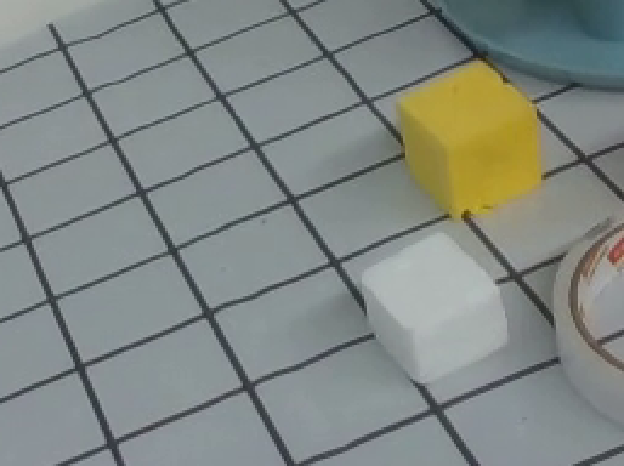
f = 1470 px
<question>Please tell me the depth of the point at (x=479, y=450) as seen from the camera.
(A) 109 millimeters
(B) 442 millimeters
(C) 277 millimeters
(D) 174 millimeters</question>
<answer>(B)</answer>
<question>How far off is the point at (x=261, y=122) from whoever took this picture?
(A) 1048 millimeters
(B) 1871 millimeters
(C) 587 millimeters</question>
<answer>(C)</answer>
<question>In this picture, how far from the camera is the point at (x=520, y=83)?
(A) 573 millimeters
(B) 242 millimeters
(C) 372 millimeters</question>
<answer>(A)</answer>
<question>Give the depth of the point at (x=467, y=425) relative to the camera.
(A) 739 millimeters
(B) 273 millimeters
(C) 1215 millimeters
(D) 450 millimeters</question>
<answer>(D)</answer>
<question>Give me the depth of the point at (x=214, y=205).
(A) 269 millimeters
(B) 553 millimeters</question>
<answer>(B)</answer>
